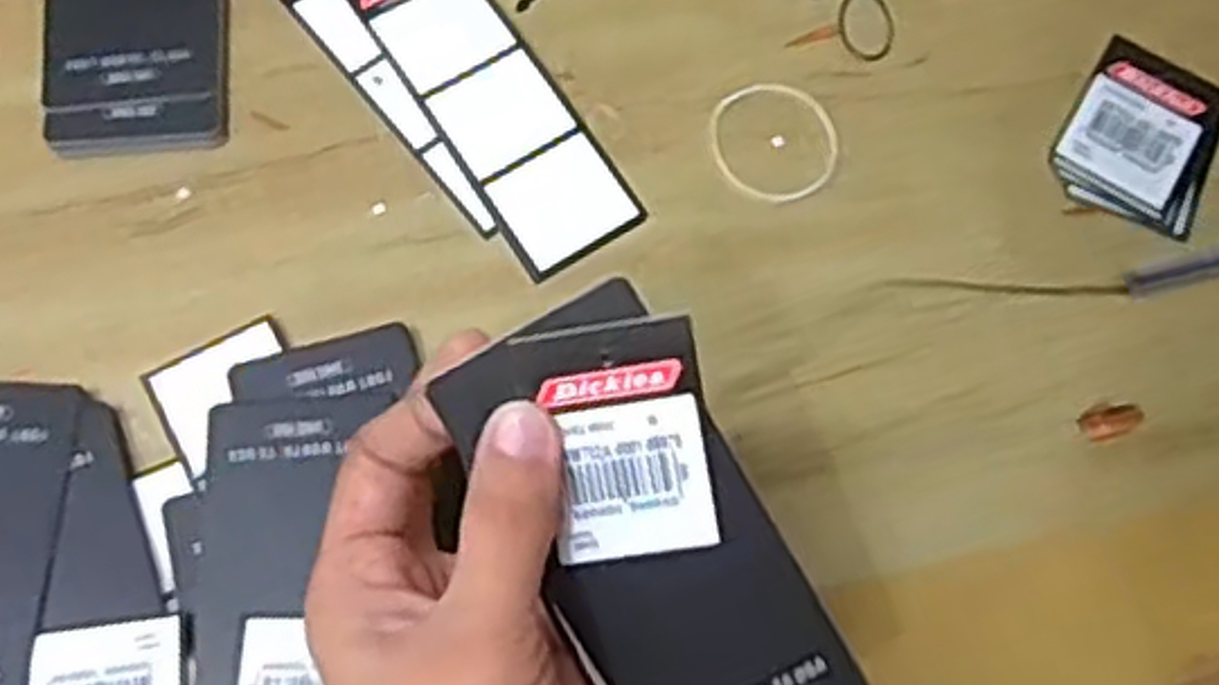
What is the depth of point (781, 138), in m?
0.382
